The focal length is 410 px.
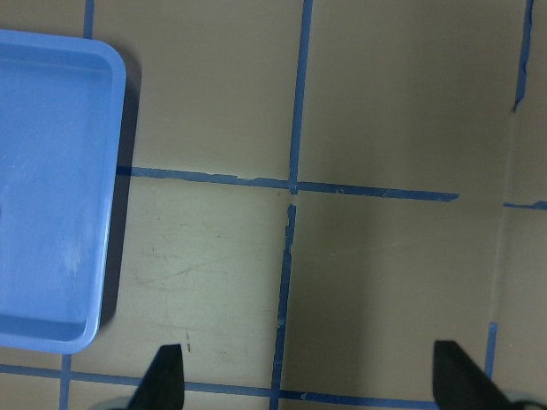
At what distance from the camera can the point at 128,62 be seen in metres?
0.451

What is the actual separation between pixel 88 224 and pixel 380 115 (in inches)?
13.67

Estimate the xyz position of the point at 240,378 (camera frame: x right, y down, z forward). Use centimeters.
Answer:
(-3.7, 19.9, 46.9)

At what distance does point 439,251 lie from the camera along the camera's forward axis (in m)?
0.461

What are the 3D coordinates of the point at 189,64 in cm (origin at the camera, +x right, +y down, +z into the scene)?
(-9.3, -15.5, 45.1)

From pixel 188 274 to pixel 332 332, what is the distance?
176mm

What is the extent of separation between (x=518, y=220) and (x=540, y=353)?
157 mm

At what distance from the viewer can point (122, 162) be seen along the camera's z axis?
1.496 feet

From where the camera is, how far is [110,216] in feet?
1.433

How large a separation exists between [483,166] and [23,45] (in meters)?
0.515

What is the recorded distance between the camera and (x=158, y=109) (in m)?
0.454

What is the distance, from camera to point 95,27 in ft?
1.476

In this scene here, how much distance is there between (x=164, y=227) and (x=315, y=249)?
171 mm

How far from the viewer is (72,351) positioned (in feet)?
1.426

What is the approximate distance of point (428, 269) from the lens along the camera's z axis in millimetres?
462

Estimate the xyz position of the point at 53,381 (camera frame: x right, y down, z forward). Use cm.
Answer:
(-25.3, 20.3, 47.0)

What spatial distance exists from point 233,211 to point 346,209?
127mm

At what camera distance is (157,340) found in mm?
467
